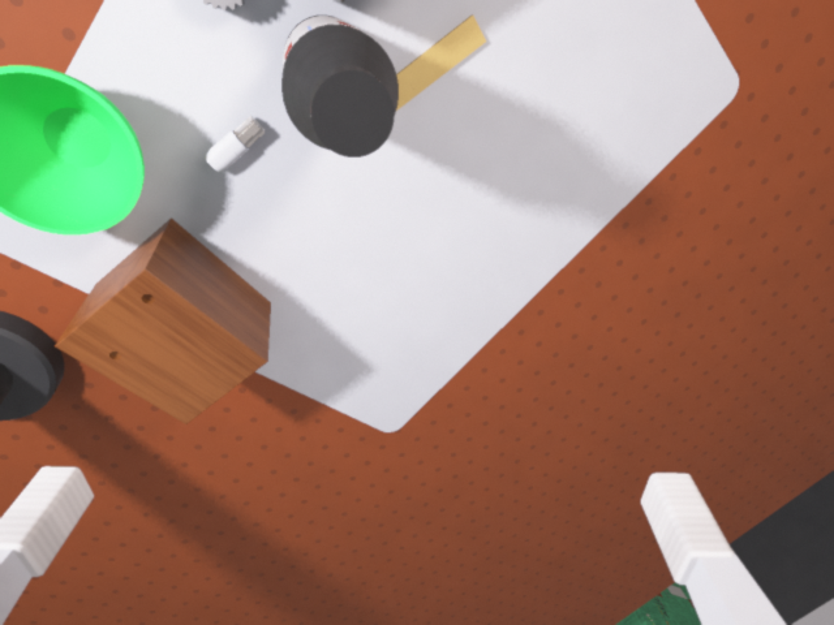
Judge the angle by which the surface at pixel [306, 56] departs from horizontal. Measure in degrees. 68 deg
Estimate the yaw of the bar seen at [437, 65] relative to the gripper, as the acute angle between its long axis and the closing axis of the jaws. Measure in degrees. 34 deg
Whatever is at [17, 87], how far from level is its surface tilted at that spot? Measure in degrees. 58 deg
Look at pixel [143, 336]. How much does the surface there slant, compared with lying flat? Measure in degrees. 0 deg
